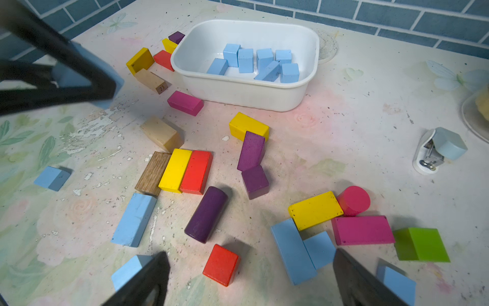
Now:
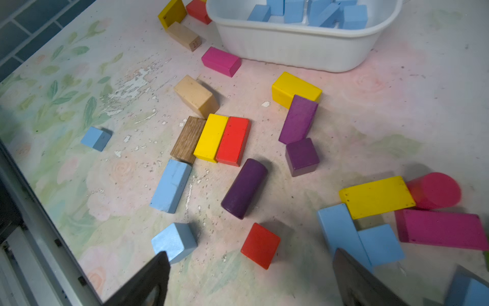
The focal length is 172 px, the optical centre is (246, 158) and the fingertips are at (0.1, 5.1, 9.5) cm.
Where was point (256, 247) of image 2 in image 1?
[217, 268]
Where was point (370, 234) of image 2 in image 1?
[312, 241]
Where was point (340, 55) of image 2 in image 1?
[281, 100]
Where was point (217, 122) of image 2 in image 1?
[182, 155]
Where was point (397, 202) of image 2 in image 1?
[330, 212]
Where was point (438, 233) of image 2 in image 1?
[361, 233]
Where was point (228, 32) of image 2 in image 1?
[190, 81]
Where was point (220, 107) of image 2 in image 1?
[185, 143]
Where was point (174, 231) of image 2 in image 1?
[137, 264]
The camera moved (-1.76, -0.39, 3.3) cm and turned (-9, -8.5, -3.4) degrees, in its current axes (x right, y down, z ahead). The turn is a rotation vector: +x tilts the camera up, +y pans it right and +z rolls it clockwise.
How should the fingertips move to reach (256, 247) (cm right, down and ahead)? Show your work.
In image 1: (217, 268)
Lens distortion: small
Without the rotation = (217, 268) rotated by (9, 8.5, 3.4) degrees = (239, 231)
Parallax in x = 239 - 256 = -17 px
Pixels from centre = 239 - 246 = -7 px
Depth = (focal length · move right - pixels from centre · move ahead) / parallax = (172 · (-1.76) - (-7) · 3.3) / (-17) = (-302.72 - (-23.1)) / (-17) = -279.62 / (-17) = 16.4 cm
Right of the camera ≈ 0.9 cm
Down from the camera ≈ 7.9 cm
Offset = (right, down, depth) - fingertips = (0.9, 7.9, 16.4) - (0.1, 5.1, 9.5) = (0.8, 2.8, 6.9) cm
Would the fingertips close on that exact spot? no
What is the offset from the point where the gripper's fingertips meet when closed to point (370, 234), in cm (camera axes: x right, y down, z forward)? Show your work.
In image 1: (312, 241)
Lens distortion: small
Without the rotation = (312, 241) rotated by (9, 8.5, 3.4) degrees = (333, 218)
Parallax in x = 333 - 370 = -37 px
Pixels from centre = 333 - 246 = 87 px
Depth = (focal length · move right - pixels from centre · move ahead) / parallax = (172 · (-1.76) - 87 · 3.3) / (-37) = (-302.72 - 287.1) / (-37) = -589.82 / (-37) = 15.9 cm
Right of the camera ≈ 11.4 cm
Down from the camera ≈ 6.5 cm
Offset = (right, down, depth) - fingertips = (11.4, 6.5, 15.9) - (0.1, 5.1, 9.5) = (11.3, 1.4, 6.4) cm
Would the fingertips close on that exact spot? no
